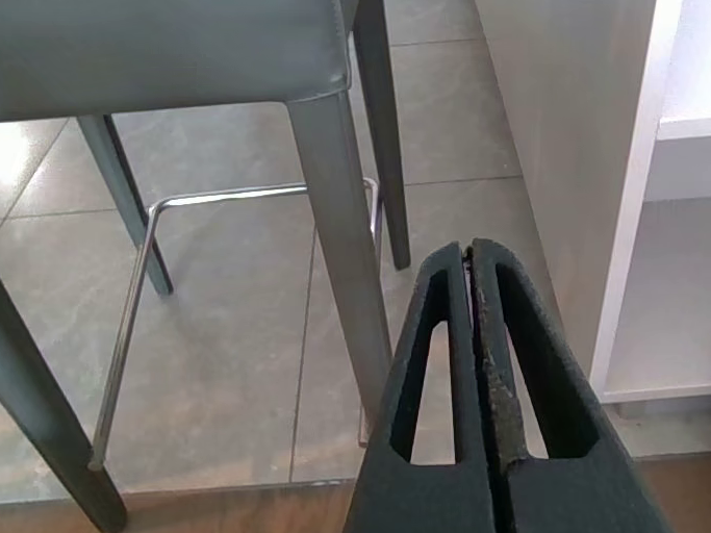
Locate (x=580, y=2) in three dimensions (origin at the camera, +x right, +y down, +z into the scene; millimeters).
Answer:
(210, -246, 608)

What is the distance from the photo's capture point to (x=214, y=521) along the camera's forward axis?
2.661 feet

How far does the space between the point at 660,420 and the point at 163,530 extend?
0.628m

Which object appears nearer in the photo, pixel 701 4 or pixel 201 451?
pixel 701 4

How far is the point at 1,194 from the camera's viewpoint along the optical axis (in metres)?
1.399

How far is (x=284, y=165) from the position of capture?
1.354 m

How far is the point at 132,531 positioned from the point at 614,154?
2.266ft

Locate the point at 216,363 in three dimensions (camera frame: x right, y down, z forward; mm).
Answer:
(-200, 142, 994)

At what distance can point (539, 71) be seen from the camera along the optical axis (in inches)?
33.51

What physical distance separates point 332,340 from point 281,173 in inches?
18.17

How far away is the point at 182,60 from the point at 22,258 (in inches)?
37.37

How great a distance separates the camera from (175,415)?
36.78 inches

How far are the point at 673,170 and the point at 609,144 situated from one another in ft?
1.300

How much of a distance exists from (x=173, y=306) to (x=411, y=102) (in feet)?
2.280

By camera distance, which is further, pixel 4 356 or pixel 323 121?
pixel 4 356

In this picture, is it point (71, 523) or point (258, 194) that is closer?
point (71, 523)

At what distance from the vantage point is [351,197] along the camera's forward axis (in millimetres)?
499

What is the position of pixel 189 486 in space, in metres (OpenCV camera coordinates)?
(-0.205, 0.276, 0.849)

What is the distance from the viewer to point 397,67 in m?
1.589

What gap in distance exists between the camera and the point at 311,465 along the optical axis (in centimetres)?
84.5

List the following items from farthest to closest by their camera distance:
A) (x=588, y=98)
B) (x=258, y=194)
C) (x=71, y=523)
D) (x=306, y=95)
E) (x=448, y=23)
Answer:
(x=448, y=23) > (x=258, y=194) > (x=71, y=523) > (x=588, y=98) > (x=306, y=95)

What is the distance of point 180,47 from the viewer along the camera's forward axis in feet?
1.387

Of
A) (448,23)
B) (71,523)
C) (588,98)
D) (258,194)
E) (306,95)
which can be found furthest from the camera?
(448,23)
